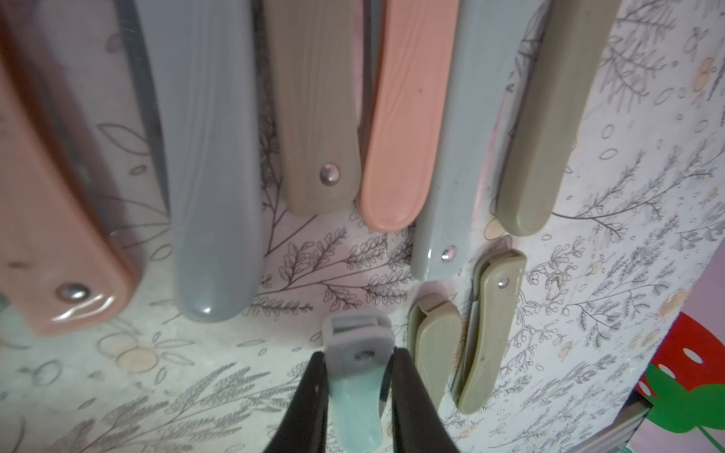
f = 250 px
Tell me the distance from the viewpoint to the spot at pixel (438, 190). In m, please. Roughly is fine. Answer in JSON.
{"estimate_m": 0.08}
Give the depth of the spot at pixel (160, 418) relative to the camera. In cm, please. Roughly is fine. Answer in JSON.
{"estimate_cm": 9}
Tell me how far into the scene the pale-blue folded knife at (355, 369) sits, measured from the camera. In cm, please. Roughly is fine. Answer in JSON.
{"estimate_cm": 8}
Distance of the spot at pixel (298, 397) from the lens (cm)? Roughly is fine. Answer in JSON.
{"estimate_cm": 7}
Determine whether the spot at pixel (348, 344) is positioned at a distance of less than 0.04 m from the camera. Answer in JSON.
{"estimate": false}
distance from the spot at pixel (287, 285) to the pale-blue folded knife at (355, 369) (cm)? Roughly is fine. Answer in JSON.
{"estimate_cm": 3}
